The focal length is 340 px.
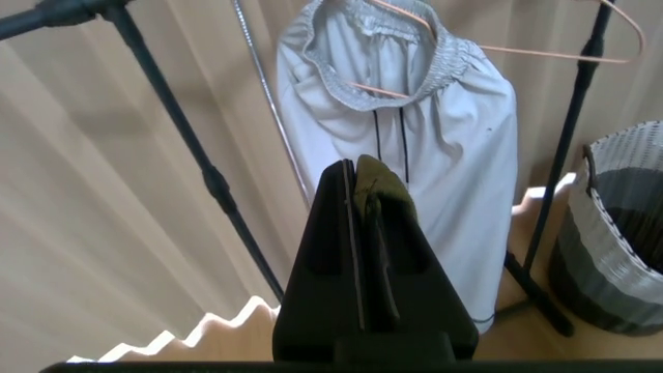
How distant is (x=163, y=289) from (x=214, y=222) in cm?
36.5

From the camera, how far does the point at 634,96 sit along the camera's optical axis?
1020 mm

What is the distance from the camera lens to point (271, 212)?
1.047m

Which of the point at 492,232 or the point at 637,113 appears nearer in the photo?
the point at 492,232

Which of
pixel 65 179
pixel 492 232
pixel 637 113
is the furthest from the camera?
pixel 637 113

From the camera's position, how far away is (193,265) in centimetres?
113.0

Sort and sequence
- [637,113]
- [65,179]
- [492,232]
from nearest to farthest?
[492,232] < [65,179] < [637,113]

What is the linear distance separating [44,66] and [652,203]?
5.313 ft

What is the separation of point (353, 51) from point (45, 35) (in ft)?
1.920

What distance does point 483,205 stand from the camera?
543 millimetres

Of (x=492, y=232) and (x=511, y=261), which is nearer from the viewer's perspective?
(x=492, y=232)

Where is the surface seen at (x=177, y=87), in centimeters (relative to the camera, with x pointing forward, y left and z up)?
(73.7, 32.8, 22.4)

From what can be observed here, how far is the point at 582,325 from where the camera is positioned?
1.043m

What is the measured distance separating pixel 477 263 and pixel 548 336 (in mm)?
620

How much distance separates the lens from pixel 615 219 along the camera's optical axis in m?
1.048

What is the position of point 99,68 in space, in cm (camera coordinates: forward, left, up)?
(68.8, 46.7, 24.9)

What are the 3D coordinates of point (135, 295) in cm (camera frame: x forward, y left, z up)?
(115.8, 66.1, -36.7)

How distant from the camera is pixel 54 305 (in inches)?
42.91

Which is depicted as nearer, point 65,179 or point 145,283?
point 65,179

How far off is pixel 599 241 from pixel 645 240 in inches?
16.59

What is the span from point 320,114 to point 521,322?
3.213 feet

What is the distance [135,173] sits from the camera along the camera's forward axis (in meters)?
0.859

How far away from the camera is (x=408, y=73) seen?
48.1cm
